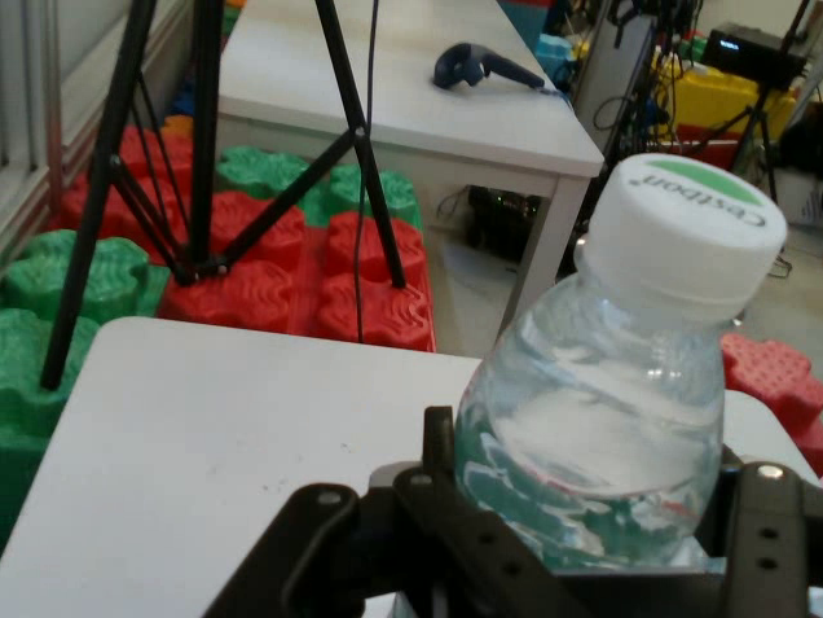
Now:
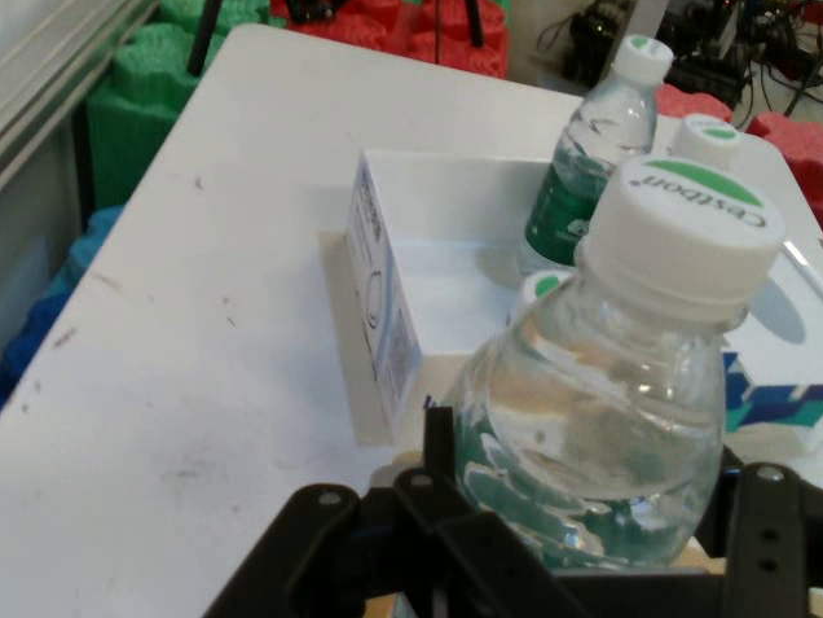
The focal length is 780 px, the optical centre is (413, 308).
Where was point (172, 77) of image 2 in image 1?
[20, 394]
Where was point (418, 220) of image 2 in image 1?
out of view
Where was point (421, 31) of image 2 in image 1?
[333, 274]
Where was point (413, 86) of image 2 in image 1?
[339, 384]
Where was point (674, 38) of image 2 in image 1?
hidden
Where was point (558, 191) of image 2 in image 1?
out of view
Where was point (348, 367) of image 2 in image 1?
out of view
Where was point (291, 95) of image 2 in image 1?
[182, 430]
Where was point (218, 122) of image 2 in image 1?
[77, 505]
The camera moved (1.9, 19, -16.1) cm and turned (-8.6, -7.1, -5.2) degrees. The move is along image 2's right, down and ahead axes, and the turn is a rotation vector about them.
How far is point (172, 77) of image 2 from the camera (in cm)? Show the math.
In image 1: (20, 394)
Lens distortion: small
Without the rotation = (20, 394) rotated by (8.6, 7.1, 5.2) degrees = (135, 245)
Shift in y = 245 − 77 = 168 px
Pixels from centre = 245 − 308 = -63 px
Depth = (focal length × move down − pixels from centre × move ahead) / shift = (780 × 19 − (-63) × (-16.1)) / 168 = (14820 − 1014.3) / 168 = 13805.7 / 168 = 82.2 cm
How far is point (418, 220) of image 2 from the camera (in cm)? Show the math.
In image 1: out of view, so can't triangulate
Depth by eye ≈ 59.5 cm
